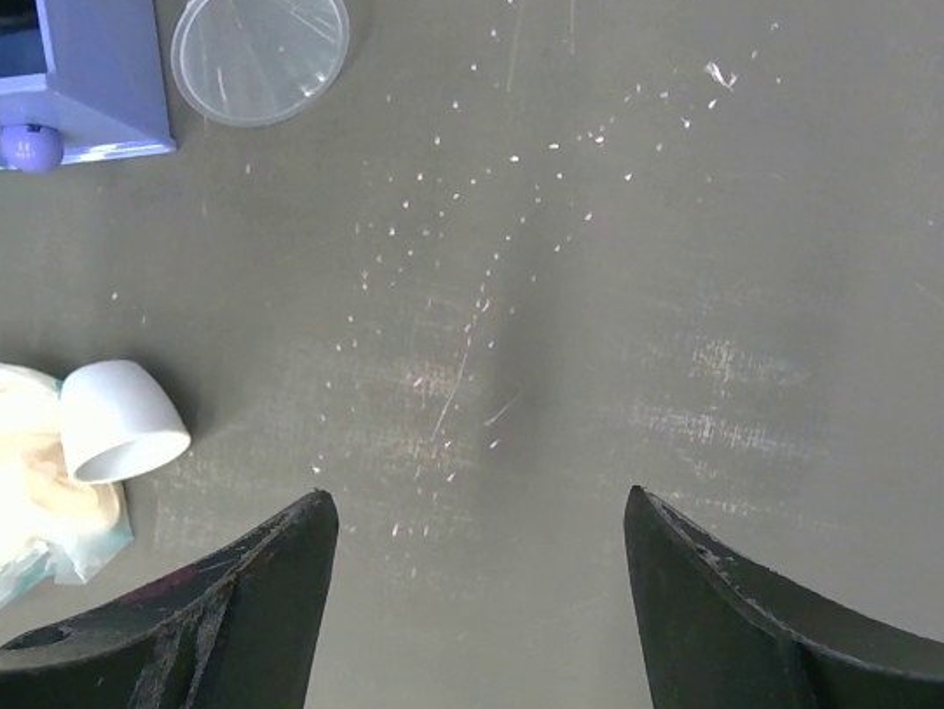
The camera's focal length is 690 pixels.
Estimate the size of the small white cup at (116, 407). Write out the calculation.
Physical size ~ 4.8 cm
Edges: (105, 362), (134, 476)
Apparent size = sqrt((134 - 105)**2 + (476 - 362)**2) = 118 px
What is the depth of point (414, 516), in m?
0.286
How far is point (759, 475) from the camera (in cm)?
27.2
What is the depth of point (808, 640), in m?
0.074
